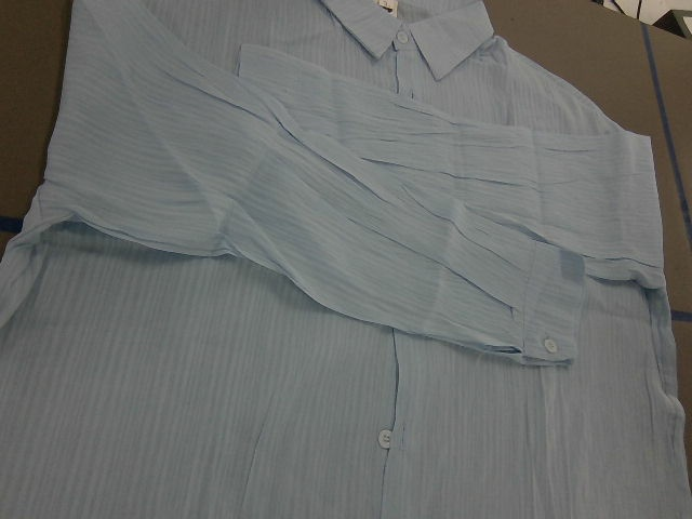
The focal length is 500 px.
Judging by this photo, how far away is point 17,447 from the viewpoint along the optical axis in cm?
27.7

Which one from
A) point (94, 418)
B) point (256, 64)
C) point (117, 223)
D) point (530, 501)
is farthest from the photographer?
point (256, 64)

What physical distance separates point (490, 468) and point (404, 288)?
14.8cm

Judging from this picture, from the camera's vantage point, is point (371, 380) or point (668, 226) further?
point (668, 226)

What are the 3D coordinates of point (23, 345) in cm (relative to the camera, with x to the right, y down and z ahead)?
(-18.9, 4.9, 29.4)

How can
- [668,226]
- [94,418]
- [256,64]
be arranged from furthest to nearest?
[668,226], [256,64], [94,418]

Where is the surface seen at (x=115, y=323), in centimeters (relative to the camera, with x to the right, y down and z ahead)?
(-14.5, 3.8, 31.5)

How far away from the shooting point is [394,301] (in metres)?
0.388

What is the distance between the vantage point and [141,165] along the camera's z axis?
0.350 meters

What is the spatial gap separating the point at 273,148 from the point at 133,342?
0.574 feet

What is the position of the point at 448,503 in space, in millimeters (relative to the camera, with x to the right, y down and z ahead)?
(72, 170, 354)

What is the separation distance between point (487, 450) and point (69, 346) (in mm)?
297

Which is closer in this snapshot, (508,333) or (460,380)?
(460,380)

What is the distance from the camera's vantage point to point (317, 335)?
35.9 cm

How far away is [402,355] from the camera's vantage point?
1.239 feet

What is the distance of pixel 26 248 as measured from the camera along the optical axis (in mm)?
307

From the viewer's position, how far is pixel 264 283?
0.358 metres

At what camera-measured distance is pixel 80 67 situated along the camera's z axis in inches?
14.02

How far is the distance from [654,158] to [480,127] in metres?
0.239

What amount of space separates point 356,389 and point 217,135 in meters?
0.214

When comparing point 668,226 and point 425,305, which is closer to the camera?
point 425,305

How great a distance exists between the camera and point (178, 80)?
384 mm

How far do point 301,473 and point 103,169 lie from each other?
241 millimetres
